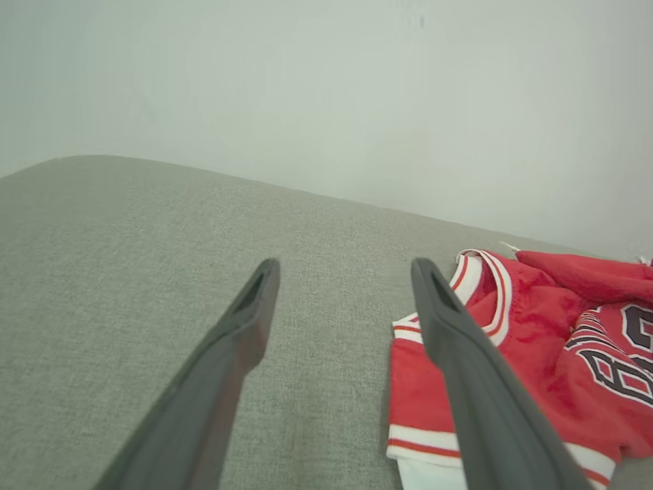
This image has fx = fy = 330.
Input: Is the spot at pixel (142,352) farther from the camera than the spot at pixel (74,274), or is it the other way around? Use a full sentence.
Output: Measured from the camera, the farther of the spot at pixel (142,352) and the spot at pixel (74,274) is the spot at pixel (74,274).
Input: distance from camera to the spot at pixel (153,307)? Use a full sentence.
Output: The distance between the lens and the spot at pixel (153,307) is 20.3 cm.
Input: how far away is the spot at pixel (44,62) from the camera in this shot
Use a full sentence.
Output: Looking through the camera, the spot at pixel (44,62) is about 47.6 cm away.
Input: Quick one: the spot at pixel (429,382) or the spot at pixel (279,193), which is farther out from the camera? Use a full sentence.
Output: Ranking the spot at pixel (279,193) and the spot at pixel (429,382) by depth, the farther comes out as the spot at pixel (279,193).
Input: How much is the distance from the spot at pixel (429,382) to the spot at pixel (54,20)? Use a full sentence.
Output: The distance of the spot at pixel (429,382) from the spot at pixel (54,20) is about 65.2 cm.
Input: Report the depth value at the spot at pixel (54,20). Use a full sentence.
Output: The depth of the spot at pixel (54,20) is 45.1 cm.
Input: distance the spot at pixel (74,274) and the spot at pixel (142,352)
Use a full sentence.
Output: The distance separating the spot at pixel (74,274) and the spot at pixel (142,352) is roughly 8.2 cm.
